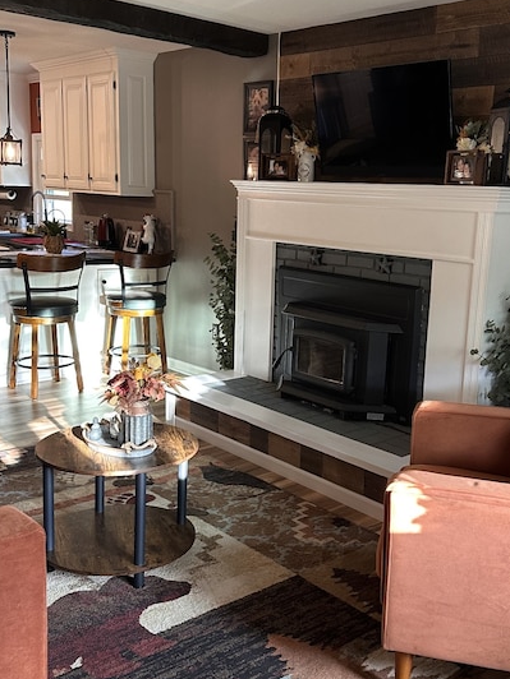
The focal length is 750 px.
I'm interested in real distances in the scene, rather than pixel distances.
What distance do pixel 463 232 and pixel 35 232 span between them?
507 cm

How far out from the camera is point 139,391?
2866mm

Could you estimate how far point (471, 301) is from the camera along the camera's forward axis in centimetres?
367

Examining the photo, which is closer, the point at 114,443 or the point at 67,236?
the point at 114,443

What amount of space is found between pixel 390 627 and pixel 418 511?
38cm

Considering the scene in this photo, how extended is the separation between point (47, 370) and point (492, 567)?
4.44 metres

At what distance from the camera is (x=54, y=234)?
19.3 ft

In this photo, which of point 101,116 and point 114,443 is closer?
point 114,443

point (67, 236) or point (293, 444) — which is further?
point (67, 236)

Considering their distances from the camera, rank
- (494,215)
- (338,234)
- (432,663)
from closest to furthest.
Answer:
(432,663), (494,215), (338,234)

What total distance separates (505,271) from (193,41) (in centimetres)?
246

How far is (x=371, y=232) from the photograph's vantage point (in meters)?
4.13

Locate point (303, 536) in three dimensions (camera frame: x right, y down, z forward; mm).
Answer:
(219, 886, 3345)

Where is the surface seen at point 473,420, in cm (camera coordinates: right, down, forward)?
(85, 32, 287)

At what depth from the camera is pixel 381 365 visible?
13.7 feet

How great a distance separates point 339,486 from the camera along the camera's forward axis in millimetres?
3766

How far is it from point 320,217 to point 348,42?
1.12m

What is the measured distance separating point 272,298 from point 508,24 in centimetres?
212

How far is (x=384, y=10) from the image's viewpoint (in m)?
4.26

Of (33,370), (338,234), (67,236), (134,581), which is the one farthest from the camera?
(67,236)

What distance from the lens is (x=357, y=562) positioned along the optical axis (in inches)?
123

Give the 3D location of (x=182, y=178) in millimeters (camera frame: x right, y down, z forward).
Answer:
(-568, -1271, 5949)

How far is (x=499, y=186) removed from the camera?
11.6 ft
